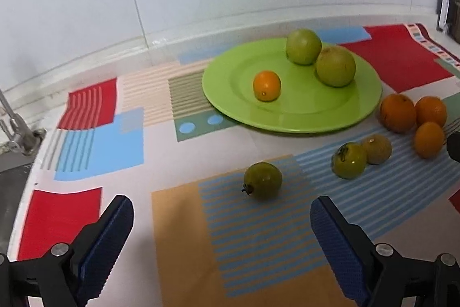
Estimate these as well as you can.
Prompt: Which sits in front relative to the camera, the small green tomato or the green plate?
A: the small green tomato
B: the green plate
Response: A

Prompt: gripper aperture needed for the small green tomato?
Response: 1 inch

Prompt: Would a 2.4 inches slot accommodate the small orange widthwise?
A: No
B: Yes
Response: B

